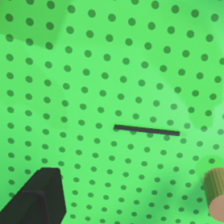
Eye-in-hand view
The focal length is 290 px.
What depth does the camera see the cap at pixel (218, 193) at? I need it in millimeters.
Approximately 166mm.
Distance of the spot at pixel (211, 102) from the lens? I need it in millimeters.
Approximately 175mm.
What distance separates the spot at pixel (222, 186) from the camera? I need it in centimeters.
Approximately 17.1cm.
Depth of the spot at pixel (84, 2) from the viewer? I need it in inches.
Approximately 6.6in.
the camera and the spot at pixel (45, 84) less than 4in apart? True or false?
False.
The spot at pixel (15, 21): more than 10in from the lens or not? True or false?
False.
